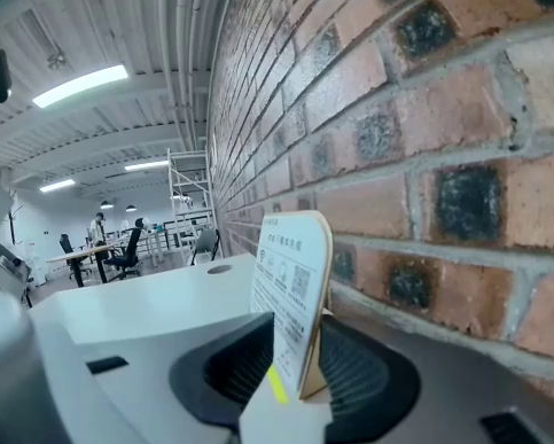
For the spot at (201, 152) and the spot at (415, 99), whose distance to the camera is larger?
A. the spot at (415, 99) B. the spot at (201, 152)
B
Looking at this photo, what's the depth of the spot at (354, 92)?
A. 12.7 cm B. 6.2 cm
A
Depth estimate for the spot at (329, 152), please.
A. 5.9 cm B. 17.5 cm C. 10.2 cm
B
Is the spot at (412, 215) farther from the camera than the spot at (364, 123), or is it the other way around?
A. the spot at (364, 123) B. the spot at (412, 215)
A
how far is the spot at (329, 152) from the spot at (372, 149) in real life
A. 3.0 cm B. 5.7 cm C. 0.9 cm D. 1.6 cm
B
